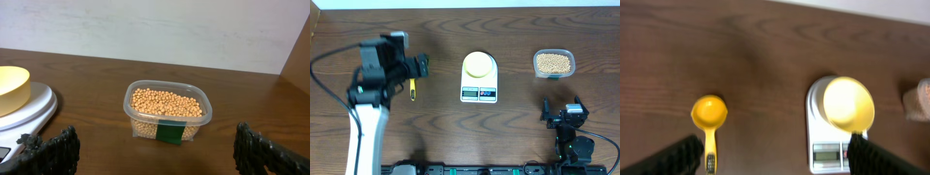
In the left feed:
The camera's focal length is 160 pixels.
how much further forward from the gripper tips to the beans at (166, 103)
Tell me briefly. 19.4cm forward.
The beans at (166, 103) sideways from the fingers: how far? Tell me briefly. Roughly 2.4cm to the right.
